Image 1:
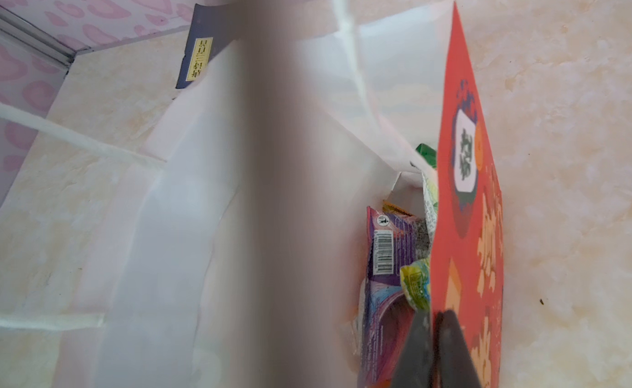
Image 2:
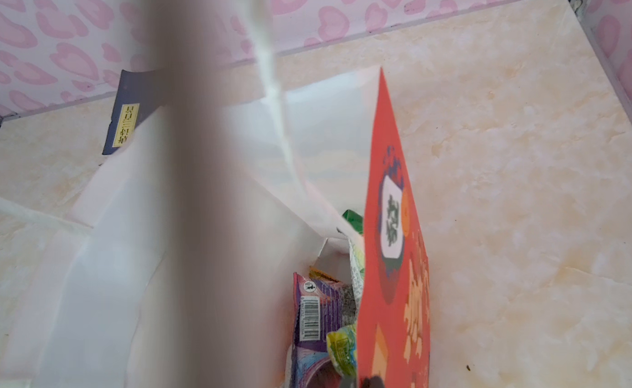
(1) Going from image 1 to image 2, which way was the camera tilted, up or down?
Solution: up
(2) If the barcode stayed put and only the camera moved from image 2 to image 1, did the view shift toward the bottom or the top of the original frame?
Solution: the bottom
